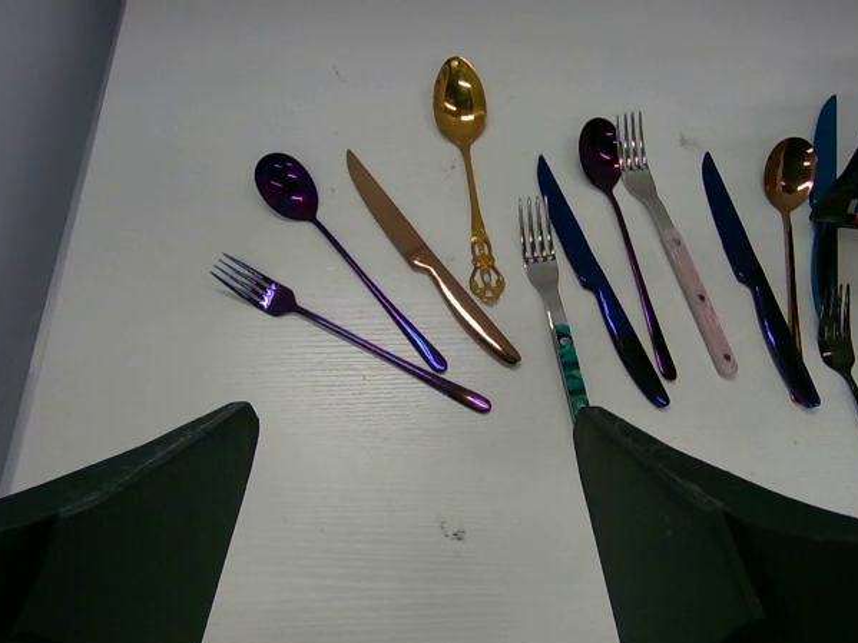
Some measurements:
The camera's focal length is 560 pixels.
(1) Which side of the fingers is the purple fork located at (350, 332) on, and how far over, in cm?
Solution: Left by 5.4 cm.
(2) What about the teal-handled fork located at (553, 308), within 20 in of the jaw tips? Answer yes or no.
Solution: Yes.
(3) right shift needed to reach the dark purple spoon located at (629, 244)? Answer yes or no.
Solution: Yes.
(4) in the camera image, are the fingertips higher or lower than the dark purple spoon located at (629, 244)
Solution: Lower.
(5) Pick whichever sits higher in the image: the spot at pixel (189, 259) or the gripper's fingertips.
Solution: The spot at pixel (189, 259).
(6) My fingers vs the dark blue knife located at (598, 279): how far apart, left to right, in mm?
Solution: Right by 122 mm.
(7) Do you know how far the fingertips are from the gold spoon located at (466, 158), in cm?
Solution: About 33.6 cm.
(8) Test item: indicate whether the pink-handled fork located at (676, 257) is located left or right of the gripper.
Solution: Right.
